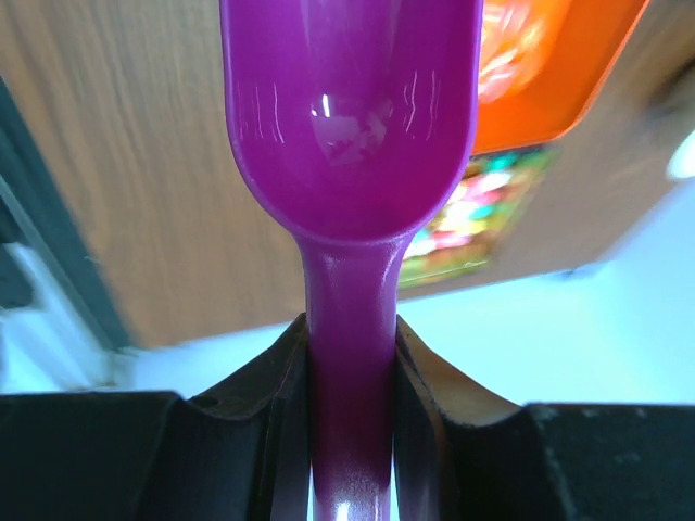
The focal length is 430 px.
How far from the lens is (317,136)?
0.11 meters

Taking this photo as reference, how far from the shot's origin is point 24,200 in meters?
0.28

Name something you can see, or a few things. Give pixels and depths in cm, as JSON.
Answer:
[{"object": "orange tray", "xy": [576, 77], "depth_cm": 28.8}, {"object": "scoop", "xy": [350, 119], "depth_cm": 10.8}]

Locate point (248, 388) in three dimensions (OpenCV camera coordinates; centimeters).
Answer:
(-2.0, 2.3, 8.1)

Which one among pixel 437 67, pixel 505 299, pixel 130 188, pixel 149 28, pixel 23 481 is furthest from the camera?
pixel 505 299

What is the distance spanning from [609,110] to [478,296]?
1.087 ft

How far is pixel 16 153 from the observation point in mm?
266

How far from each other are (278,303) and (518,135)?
0.993 feet

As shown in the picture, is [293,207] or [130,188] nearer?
[293,207]

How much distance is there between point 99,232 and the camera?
323mm

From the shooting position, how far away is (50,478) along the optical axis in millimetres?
30

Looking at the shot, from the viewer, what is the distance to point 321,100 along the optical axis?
0.10 m

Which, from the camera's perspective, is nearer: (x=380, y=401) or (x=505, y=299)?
(x=380, y=401)

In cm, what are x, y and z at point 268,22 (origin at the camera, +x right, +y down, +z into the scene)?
(-1.9, -5.4, 9.3)

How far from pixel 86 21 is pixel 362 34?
0.625 ft

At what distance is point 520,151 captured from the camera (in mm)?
380

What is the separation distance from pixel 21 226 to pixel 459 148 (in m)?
0.33

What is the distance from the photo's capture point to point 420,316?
63.5 cm
